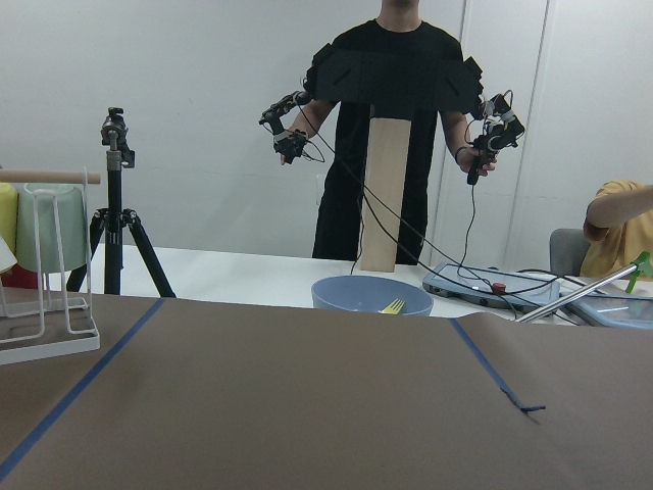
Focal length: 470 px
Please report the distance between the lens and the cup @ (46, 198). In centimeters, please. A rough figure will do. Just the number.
47
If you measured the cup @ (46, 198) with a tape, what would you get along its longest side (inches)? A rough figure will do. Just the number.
4
